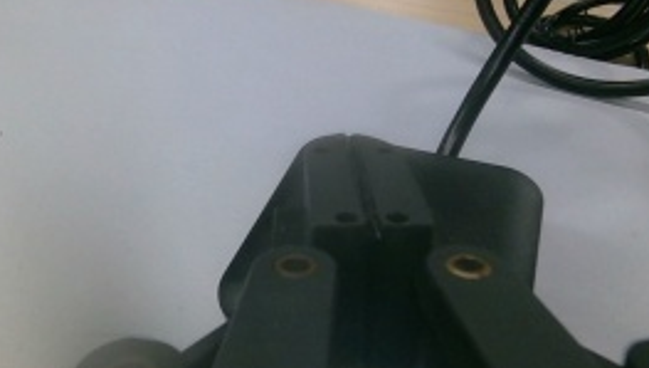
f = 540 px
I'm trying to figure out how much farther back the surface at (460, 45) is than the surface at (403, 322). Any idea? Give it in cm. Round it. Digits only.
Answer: 19
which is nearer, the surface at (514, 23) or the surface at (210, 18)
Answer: surface at (514, 23)
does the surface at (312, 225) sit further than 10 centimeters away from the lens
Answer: no
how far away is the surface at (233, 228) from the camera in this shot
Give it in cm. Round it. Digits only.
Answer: 20
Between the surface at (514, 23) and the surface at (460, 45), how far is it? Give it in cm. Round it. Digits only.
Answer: 10
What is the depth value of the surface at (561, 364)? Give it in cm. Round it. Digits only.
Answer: 5
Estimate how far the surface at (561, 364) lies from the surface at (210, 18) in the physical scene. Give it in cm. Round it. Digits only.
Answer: 30
